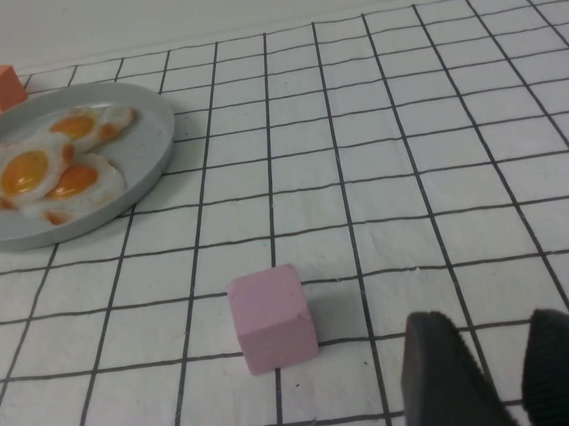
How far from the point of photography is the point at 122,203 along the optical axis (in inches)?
14.00

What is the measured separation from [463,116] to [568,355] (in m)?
0.31

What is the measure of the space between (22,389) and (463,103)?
33.7 cm

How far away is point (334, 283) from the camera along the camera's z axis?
11.57 inches

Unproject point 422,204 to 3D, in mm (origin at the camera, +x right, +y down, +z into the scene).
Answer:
(84, -5, 327)

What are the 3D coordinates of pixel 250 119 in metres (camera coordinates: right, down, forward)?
(-0.027, -0.074, 0.424)

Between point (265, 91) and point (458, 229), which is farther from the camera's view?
point (265, 91)

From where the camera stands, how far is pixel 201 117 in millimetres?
438

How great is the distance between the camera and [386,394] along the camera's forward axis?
244 millimetres

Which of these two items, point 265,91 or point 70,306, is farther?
point 265,91

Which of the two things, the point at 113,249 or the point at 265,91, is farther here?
the point at 265,91

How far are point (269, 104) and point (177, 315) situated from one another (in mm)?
208

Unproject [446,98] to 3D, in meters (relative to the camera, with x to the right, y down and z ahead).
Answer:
(0.119, -0.085, 0.403)

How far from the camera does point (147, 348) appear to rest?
28.1 centimetres

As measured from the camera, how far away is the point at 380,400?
0.24 metres

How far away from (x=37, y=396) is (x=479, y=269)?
0.780 feet

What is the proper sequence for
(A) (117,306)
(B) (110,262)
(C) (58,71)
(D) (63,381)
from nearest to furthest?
(D) (63,381) → (A) (117,306) → (B) (110,262) → (C) (58,71)

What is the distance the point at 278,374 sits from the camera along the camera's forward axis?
259 millimetres

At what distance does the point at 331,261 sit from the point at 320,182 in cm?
7.1

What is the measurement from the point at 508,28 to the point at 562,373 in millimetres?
433

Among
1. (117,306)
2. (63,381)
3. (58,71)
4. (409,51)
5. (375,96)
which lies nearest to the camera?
(63,381)

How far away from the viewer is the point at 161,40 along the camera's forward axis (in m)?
0.55

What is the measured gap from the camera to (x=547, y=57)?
1.379 ft
